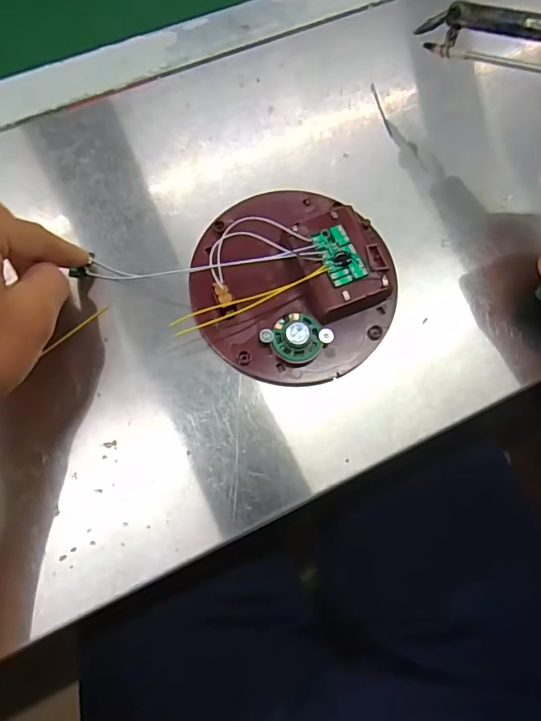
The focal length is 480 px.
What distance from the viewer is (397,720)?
0.33 metres

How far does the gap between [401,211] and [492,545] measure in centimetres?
31.4

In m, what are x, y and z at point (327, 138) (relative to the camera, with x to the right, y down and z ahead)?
(0.039, -0.151, 0.328)

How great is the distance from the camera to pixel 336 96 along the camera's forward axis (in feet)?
1.11

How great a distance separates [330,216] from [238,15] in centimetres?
19.4

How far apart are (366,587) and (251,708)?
13.0cm

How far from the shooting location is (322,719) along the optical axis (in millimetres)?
329

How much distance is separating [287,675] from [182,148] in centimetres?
38.0

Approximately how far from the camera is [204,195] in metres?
0.32

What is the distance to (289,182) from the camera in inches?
12.50

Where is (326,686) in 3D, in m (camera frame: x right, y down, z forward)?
(0.040, 0.235, 0.348)

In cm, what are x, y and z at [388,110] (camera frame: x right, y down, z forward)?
(8.3, -17.5, 33.7)

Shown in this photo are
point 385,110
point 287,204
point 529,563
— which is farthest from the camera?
point 529,563

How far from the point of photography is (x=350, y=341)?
0.918 ft

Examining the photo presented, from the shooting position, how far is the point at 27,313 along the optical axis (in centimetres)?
20.9

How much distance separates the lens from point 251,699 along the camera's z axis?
0.34m

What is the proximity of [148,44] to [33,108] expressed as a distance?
0.300ft

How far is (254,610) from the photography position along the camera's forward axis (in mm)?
381

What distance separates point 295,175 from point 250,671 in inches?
13.81

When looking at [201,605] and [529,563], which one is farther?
[529,563]

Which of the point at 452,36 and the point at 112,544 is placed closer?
the point at 112,544

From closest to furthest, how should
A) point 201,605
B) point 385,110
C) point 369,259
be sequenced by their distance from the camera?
point 369,259
point 385,110
point 201,605

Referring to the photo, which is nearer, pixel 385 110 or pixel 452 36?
pixel 452 36
